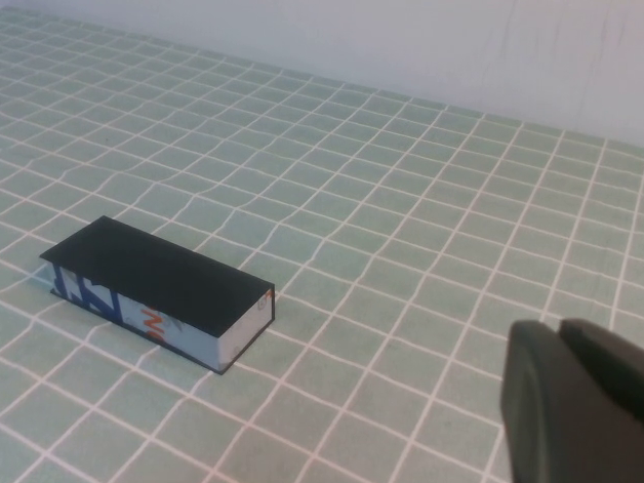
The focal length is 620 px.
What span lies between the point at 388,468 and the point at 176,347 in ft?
0.576

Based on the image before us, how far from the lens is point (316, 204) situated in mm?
660

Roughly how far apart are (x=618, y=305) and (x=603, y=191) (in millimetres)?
206

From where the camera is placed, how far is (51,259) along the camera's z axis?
47.4 centimetres

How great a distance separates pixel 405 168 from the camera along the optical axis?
0.735 meters

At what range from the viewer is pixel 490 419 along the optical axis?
17.08 inches

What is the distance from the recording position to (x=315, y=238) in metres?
0.609

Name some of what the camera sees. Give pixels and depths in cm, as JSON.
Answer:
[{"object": "case", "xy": [164, 291], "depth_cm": 45.7}]

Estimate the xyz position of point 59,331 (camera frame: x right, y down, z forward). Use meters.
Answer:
(-0.205, 0.071, 0.488)

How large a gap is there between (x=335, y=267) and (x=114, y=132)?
0.359 metres

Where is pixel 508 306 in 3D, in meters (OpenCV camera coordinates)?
(0.160, 0.056, 0.535)

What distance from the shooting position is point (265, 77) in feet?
3.063

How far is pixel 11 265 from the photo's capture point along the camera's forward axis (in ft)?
1.813

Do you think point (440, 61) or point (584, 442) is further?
point (440, 61)

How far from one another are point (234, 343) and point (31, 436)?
14.5 centimetres

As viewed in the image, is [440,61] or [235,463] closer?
[235,463]

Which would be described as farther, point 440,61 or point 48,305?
point 440,61

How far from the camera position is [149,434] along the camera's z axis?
414 millimetres
